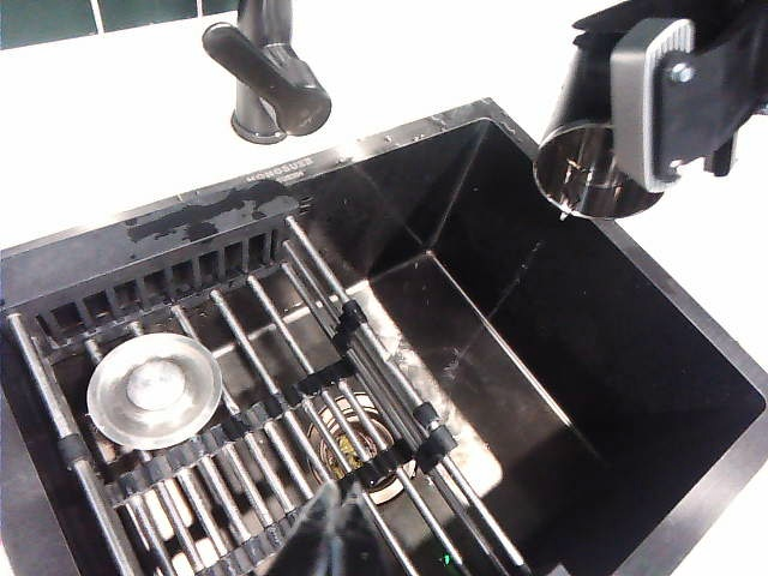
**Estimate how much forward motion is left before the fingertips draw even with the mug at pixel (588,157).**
Roughly 30.8 cm ahead of the tips.

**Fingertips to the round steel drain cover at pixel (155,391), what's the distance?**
I'd put it at 32.3 cm.

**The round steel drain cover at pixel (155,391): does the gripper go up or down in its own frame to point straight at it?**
The gripper should go down.

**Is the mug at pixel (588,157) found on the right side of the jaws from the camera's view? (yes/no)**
Yes

